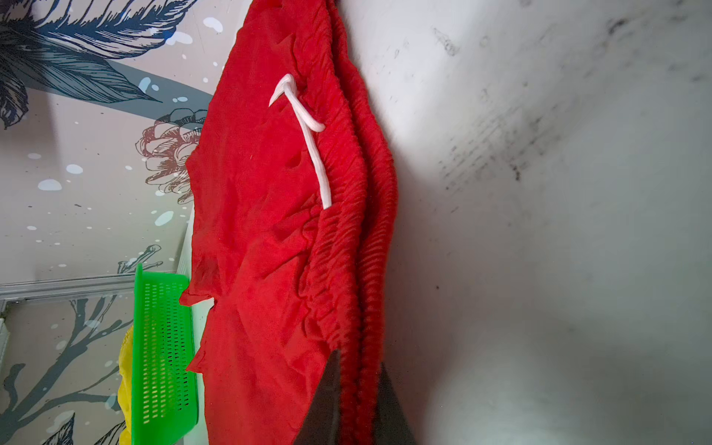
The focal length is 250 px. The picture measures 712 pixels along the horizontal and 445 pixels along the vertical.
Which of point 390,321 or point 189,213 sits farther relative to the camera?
point 189,213

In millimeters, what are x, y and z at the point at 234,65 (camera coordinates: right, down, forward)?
(-139, -166, 287)

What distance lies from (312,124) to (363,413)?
0.493ft

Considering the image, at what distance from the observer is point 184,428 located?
468 mm

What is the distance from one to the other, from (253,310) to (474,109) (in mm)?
205

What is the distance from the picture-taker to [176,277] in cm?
59.0

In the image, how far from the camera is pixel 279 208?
0.677ft

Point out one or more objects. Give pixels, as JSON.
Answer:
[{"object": "red shorts", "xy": [262, 230]}]

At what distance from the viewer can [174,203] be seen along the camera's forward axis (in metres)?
0.639

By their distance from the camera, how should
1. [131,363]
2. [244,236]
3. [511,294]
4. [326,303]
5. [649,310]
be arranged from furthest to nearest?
[131,363]
[244,236]
[326,303]
[511,294]
[649,310]

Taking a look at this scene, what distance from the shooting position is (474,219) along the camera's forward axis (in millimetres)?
109

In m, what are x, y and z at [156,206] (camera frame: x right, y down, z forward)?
(-0.499, -0.029, 0.627)

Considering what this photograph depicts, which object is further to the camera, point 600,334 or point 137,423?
point 137,423

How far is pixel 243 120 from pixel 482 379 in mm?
297

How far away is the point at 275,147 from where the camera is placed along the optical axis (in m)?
0.225

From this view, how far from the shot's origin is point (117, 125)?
46.7 cm

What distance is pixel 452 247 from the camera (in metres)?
0.116

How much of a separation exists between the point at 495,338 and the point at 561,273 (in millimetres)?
34
